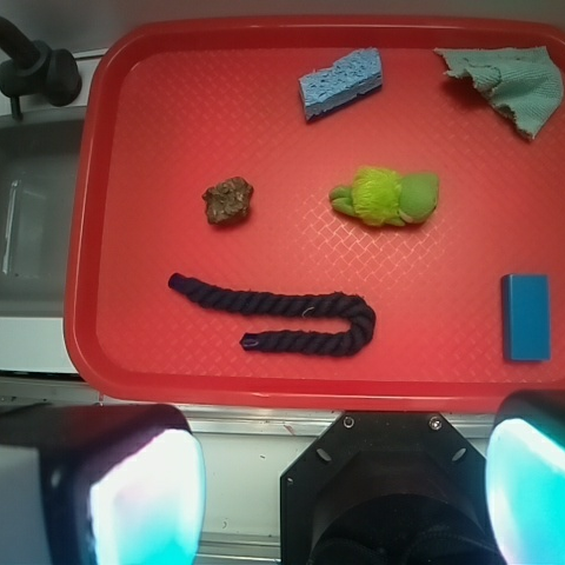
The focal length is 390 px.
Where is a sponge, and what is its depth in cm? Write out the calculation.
Position in the image: (341, 82)
Edge pixels: (302, 101), (380, 61)
Apparent size = √((380 - 302)² + (101 - 61)²) = 88 px
Real size ≈ 6.8 cm
Depth = focal length × real size / apparent size = 390 × 6.8 / 88 = 30.1 cm
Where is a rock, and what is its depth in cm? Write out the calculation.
Position in the image: (228, 200)
Edge pixels: (206, 206), (251, 197)
Apparent size = √((251 - 206)² + (206 - 197)²) = 46 px
Real size ≈ 3.4 cm
Depth = focal length × real size / apparent size = 390 × 3.4 / 46 = 28.8 cm
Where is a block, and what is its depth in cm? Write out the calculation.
Position in the image: (525, 316)
Edge pixels: (526, 274), (526, 361)
Apparent size = 361 - 274 = 87 px
Real size ≈ 6.3 cm
Depth = focal length × real size / apparent size = 390 × 6.3 / 87 = 28.2 cm
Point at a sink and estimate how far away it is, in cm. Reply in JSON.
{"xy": [24, 212], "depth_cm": 31.2}
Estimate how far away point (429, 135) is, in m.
0.30
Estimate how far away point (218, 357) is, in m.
0.29
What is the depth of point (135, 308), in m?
0.30
